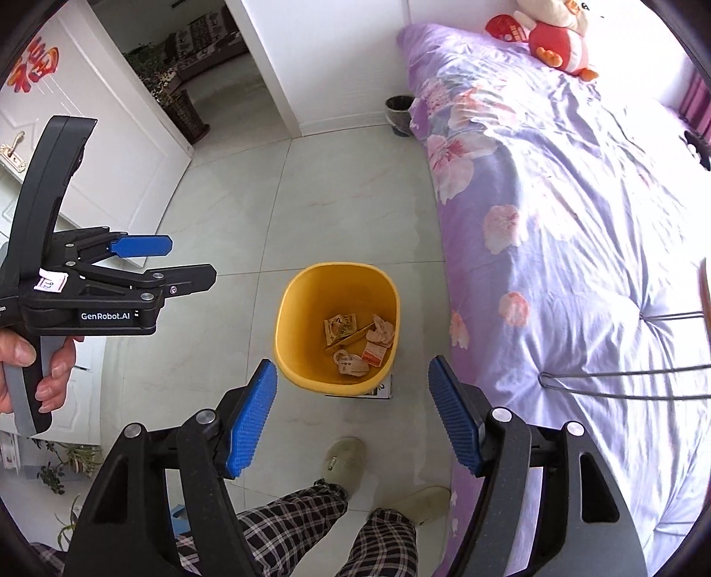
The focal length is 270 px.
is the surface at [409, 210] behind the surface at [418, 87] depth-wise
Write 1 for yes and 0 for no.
1
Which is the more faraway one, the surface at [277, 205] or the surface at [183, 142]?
The surface at [183, 142]
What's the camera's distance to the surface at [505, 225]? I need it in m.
0.329 meters
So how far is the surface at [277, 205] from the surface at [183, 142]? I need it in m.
1.022 meters
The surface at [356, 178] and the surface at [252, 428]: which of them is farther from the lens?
The surface at [356, 178]
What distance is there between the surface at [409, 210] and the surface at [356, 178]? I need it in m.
0.273 meters
